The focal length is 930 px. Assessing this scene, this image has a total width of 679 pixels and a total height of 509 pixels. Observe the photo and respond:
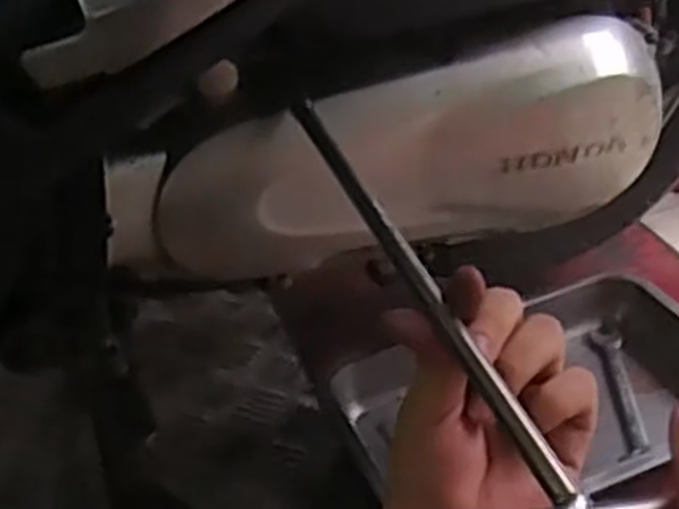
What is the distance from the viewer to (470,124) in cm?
53.8

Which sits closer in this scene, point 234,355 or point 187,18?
point 187,18

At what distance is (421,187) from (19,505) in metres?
0.439

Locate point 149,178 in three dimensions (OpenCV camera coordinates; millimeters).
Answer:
(-99, -40, 491)

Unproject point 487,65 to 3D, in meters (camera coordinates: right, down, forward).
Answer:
(0.085, -0.108, 0.533)

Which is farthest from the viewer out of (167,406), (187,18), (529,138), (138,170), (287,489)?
(167,406)

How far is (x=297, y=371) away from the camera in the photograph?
0.831m

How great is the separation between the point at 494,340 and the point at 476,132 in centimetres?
20.7

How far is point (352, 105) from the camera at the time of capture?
0.507 m

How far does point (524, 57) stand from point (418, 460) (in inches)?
10.45

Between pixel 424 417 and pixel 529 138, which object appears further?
pixel 529 138

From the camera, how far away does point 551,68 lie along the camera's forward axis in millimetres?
545

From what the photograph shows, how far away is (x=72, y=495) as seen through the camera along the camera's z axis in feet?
2.426

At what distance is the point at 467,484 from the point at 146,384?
0.524m

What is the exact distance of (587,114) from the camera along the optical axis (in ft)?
1.827

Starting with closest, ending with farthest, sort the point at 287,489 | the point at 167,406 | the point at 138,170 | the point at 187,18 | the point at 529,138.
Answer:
the point at 187,18 → the point at 138,170 → the point at 529,138 → the point at 287,489 → the point at 167,406

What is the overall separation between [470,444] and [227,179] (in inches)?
8.00

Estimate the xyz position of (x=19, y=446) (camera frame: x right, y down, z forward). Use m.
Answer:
(-0.272, 0.163, 0.796)

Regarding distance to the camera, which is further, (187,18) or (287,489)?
(287,489)

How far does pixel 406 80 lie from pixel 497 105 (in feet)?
0.190

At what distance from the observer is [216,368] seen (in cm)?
85.7

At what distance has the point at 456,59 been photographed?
532mm

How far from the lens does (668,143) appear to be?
2.693 ft
